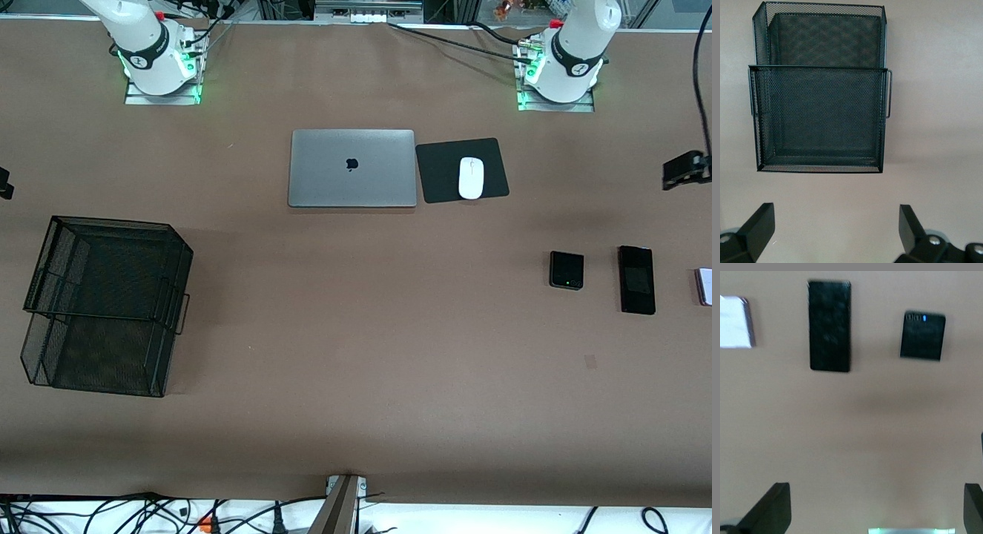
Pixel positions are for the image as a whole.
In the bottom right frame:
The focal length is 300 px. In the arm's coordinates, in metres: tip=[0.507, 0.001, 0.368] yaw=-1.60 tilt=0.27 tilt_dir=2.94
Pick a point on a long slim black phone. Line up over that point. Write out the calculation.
Long slim black phone: pixel (829, 326)
Spot straight below the gripper: (899, 340)
Error right in the image ≈ -0.119 m
Error up in the image ≈ 0.028 m
Image right, in the arm's axes = (cos(yaw), sin(yaw)) = (cos(-1.60), sin(-1.60)) = (-0.029, -1.000)
Image up, in the arm's axes = (-sin(yaw), cos(yaw)) = (1.000, -0.029)
Move = error right × image right + error up × image up = -0.119 × (-0.029, -1.000) + 0.028 × (1.000, -0.029) = (0.031, 0.118) m
Target = tip + move = (0.507, 0.001) + (0.031, 0.118) = (0.538, 0.119) m
Distance to move = √(0.031² + 0.118²) = 0.122 m
Lined up already (within 0.02 m)? 0.122 ≥ 0.02, so no
